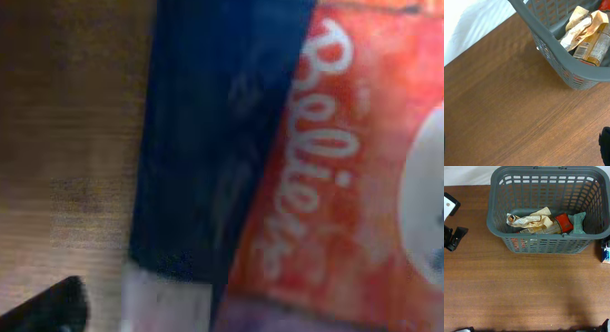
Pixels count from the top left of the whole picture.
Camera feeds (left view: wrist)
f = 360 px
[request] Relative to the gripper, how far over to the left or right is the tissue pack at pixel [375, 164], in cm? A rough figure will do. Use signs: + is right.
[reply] 2
